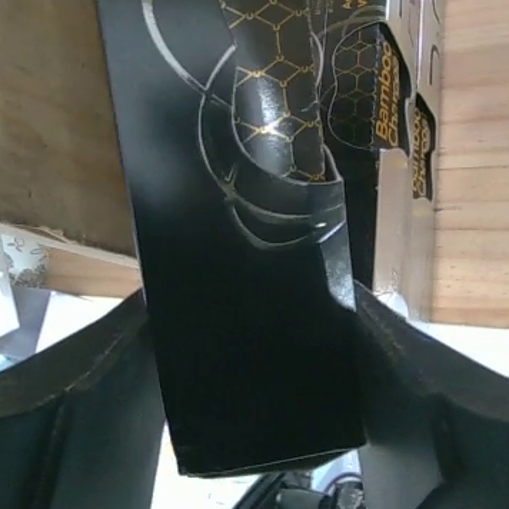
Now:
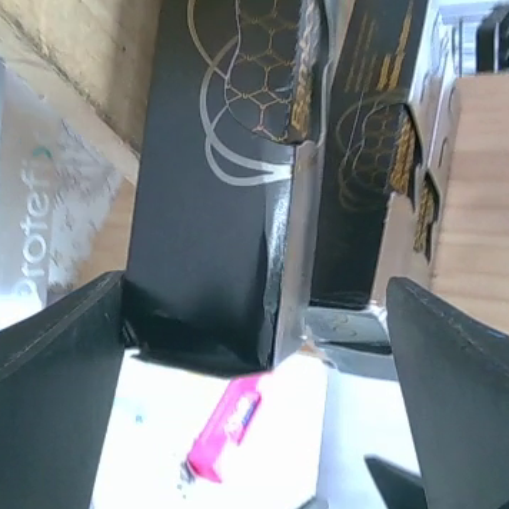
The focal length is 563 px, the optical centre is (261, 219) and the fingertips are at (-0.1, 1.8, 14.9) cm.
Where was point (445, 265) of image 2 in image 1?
[450, 195]
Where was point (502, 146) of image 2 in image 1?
[501, 39]
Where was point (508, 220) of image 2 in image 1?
out of view
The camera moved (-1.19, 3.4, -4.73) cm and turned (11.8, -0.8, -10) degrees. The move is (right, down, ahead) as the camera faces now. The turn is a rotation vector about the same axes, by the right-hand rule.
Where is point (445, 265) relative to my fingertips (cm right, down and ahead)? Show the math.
In image 1: (450, 195)
Lens distortion: small
Corrected for the turn = (450, 195) rotated by (-11.8, 0.8, 10) degrees = (453, 346)
Disparity in y = 346 - 265 = 81 px
Pixels from centre = 346 - 219 = 127 px
Depth = (focal length · move down - pixels from centre · move ahead) / disparity = (563 · 3.4 - 127 · (-4.73)) / 81 = (1914.2 - (-600.71)) / 81 = 2514.91 / 81 = 31.0 cm
Right of the camera = (x - centre x) · depth / focal length = (445 - 261) · 31.0 / 563 = 10.1 cm
Down from the camera = (y - centre y) · depth / focal length = (265 - 219) · 31.0 / 563 = 2.5 cm
From the fingertips = (right, down, depth) - fingertips = (10.1, 2.5, 31.0) - (-0.1, 1.8, 14.9) = (10.2, 0.7, 16.1) cm
Between the fingers? no
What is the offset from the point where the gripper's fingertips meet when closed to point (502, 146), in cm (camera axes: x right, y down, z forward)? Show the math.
In image 1: (501, 39)
Lens distortion: small
Corrected for the turn = (501, 39) rotated by (-11.8, 0.8, 10) degrees = (519, 202)
Disparity in y = 202 - 146 = 56 px
Pixels from centre = 202 - 219 = -17 px
Depth = (focal length · move down - pixels from centre · move ahead) / disparity = (563 · 3.4 - (-17) · (-4.73)) / 56 = (1914.2 - 80.41) / 56 = 1833.79 / 56 = 32.7 cm
Right of the camera = (x - centre x) · depth / focal length = (502 - 261) · 32.7 / 563 = 14.0 cm
Down from the camera = (y - centre y) · depth / focal length = (146 - 219) · 32.7 / 563 = -4.2 cm
From the fingertips = (right, down, depth) - fingertips = (14.0, -4.2, 32.7) - (-0.1, 1.8, 14.9) = (14.1, -6.0, 17.8) cm
Between the fingers? no
